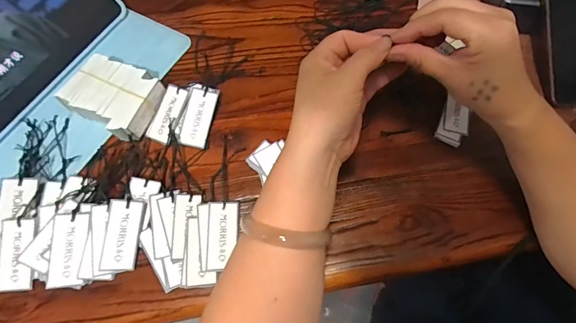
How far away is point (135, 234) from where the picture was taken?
337 mm

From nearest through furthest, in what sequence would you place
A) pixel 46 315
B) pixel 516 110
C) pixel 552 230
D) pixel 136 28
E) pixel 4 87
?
pixel 516 110 → pixel 552 230 → pixel 46 315 → pixel 4 87 → pixel 136 28

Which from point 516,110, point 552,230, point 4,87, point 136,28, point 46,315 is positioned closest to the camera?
point 516,110

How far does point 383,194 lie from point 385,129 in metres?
0.068

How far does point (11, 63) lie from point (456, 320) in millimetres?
560

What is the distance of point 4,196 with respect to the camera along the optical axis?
13.58 inches

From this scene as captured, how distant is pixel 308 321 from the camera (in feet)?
0.916

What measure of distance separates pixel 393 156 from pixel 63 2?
374 millimetres

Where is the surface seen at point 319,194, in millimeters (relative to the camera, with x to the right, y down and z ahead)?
(25, 24, 277)

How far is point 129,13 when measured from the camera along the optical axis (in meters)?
0.441

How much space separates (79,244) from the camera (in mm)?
330

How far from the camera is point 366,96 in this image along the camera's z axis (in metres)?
0.317

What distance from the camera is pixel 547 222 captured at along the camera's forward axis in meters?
0.289

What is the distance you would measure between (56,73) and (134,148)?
0.124 meters

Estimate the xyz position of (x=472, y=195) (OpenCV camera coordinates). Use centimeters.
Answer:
(17.6, 3.2, 33.5)

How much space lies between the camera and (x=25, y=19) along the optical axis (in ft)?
1.241

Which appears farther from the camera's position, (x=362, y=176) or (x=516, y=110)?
(x=362, y=176)

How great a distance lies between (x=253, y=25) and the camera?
43.5 cm

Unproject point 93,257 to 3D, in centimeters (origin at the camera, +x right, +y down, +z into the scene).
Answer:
(-15.5, 7.7, 33.0)

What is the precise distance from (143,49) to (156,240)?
0.707 ft

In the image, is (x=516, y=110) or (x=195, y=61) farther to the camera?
(x=195, y=61)

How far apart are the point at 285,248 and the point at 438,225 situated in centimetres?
15.0
